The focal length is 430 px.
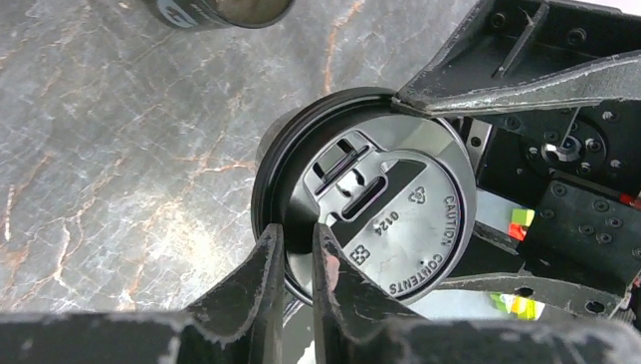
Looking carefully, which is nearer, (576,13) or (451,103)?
(451,103)

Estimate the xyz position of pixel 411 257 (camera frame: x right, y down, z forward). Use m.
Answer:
(0.035, 0.029, 0.169)

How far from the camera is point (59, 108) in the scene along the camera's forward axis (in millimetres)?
271

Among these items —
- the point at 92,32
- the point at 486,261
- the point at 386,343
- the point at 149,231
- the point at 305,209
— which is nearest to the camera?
the point at 386,343

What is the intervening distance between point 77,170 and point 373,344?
0.982ft

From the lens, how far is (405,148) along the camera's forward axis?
0.153m

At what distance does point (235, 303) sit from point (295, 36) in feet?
1.158

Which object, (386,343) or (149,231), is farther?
(149,231)

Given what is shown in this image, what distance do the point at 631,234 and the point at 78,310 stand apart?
0.337 m

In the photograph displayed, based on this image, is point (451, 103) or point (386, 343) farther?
point (451, 103)

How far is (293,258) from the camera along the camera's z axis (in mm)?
145

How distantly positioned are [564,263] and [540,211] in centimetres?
2.8

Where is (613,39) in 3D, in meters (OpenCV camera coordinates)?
(0.111, -0.054, 0.165)

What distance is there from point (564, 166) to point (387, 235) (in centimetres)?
11.4

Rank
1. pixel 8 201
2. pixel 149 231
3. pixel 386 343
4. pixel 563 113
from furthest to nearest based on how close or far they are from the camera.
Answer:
pixel 149 231 > pixel 8 201 > pixel 563 113 > pixel 386 343

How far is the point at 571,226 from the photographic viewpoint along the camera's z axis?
8.39 inches

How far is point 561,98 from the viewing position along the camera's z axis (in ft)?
0.495

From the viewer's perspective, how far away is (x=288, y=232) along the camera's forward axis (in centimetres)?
14.2

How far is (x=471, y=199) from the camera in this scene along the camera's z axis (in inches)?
6.72

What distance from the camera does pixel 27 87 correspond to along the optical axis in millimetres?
258

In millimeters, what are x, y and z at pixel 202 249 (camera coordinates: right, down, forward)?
(-97, 56, 351)

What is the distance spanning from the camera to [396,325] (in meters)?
0.034

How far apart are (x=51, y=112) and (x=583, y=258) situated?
31.8cm
